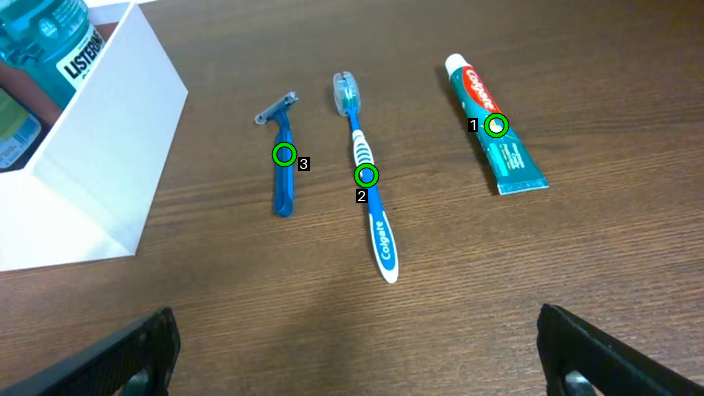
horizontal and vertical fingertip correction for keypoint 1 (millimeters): right 108 and up 9
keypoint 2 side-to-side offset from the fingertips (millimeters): right 12
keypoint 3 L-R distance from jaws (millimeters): left 53
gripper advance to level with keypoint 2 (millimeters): 172
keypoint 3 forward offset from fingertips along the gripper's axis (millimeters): 204
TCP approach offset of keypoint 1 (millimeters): 190
